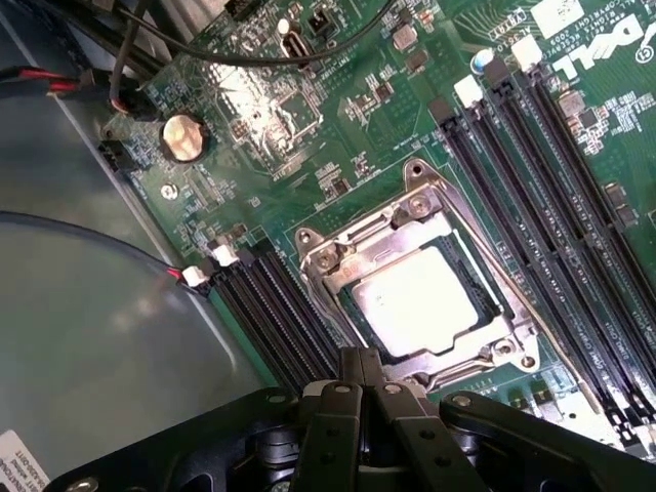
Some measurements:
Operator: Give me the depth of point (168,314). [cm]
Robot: I'd estimate 18.3 centimetres.
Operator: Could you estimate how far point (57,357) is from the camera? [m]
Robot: 0.133 metres, roughly.
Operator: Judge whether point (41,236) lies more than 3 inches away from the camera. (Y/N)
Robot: Y
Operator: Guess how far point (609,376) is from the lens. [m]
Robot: About 0.163 metres from the camera.
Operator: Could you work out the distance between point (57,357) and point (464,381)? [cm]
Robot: It's about 16.2 centimetres.
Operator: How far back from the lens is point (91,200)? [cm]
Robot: About 17.7 centimetres from the camera.
